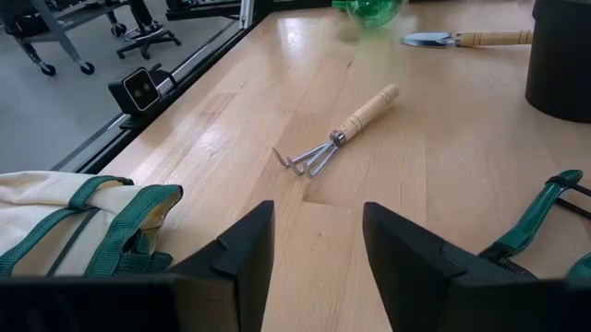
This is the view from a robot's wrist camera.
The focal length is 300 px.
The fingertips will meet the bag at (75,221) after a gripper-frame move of 14.6 cm left, 4.2 cm down and 6.3 cm forward.
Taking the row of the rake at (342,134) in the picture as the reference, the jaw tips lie below it.
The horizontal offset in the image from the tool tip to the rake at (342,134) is 3.3 cm right.
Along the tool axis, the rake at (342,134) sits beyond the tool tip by 17.1 cm.
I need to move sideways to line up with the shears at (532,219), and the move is 13.6 cm right.
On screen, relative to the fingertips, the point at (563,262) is lower.
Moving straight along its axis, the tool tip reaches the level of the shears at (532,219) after 6.4 cm.
